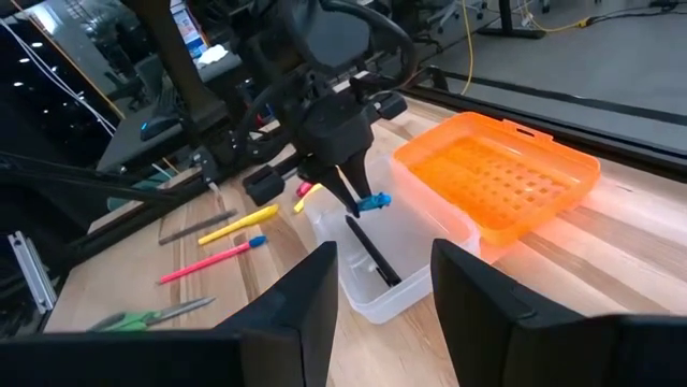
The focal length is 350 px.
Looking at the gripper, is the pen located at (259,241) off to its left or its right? Going by the photo, left.
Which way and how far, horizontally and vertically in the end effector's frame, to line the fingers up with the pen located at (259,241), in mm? Move the gripper 137 mm left and 173 mm down.
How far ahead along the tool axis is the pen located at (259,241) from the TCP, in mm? 329 mm more.
